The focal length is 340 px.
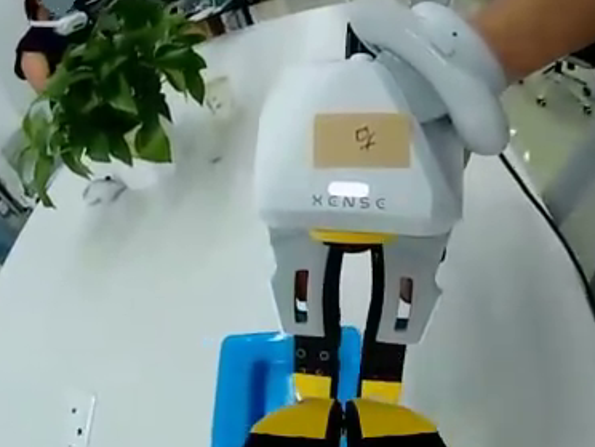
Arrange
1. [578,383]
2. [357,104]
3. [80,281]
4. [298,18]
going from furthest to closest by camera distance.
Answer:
[298,18] > [80,281] > [578,383] > [357,104]

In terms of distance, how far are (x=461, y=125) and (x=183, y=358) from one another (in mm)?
356

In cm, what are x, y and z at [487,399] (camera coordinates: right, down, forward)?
(15.6, 14.7, 22.3)

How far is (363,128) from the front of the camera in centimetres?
8.8

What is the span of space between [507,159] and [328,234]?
1.376 feet

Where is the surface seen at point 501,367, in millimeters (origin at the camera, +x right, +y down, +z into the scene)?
(175, 125, 236)

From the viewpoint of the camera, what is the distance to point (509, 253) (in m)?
0.31

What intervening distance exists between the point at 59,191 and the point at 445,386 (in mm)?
1016

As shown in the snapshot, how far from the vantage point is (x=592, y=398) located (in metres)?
0.18

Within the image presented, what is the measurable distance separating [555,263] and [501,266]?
65 mm

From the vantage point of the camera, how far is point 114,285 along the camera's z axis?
1.497ft

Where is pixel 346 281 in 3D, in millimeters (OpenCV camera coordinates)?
(51, 60, 350)

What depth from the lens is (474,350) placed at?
0.843 feet

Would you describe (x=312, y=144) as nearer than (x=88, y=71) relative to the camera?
Yes

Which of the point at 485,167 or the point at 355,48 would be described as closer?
the point at 355,48

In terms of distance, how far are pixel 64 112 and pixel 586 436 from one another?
0.73m

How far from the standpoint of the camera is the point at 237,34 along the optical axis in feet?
4.47

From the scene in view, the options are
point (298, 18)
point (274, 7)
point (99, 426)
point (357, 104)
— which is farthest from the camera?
point (274, 7)

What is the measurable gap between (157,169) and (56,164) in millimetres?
746

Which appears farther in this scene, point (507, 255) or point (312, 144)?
point (507, 255)

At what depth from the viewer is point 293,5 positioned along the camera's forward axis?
13.046 feet

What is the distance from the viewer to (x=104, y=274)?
0.48m

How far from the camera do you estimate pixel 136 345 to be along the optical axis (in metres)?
0.37
